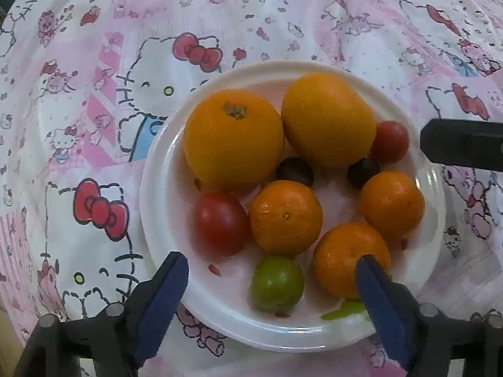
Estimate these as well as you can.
[request] Would the red tomato near [221, 223] make it through a 7.9 centimetres-wide passage? Reply YES or NO.
[reply] YES.
[request] Identify the one closer to the camera: the red tomato near [221, 223] or the cartoon-print sheet near [159, 5].
[reply] The red tomato.
[request] Q: distance between the white plate near [218, 300] and the green tomato near [277, 286]? Spell it out.
[reply] Three centimetres.
